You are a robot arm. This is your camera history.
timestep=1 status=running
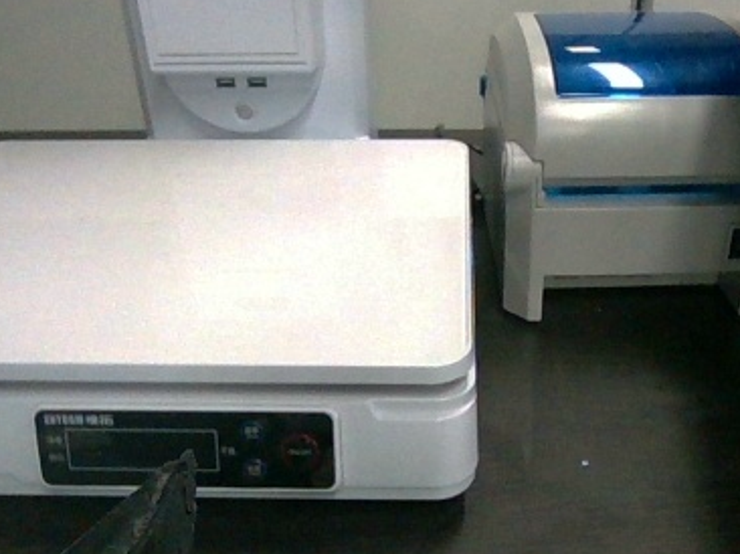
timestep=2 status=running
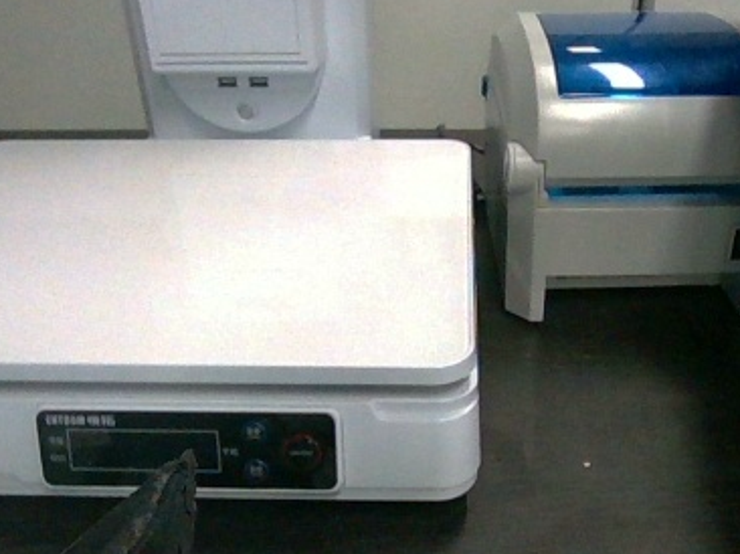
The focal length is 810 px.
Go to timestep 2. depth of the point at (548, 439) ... 43 cm.
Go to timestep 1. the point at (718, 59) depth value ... 47 cm.
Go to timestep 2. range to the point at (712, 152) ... 47 cm.
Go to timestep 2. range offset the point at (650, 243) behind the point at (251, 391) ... 14 cm.
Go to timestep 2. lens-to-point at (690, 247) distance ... 50 cm.
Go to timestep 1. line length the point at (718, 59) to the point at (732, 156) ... 6 cm.
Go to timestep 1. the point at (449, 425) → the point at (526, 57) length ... 25 cm.
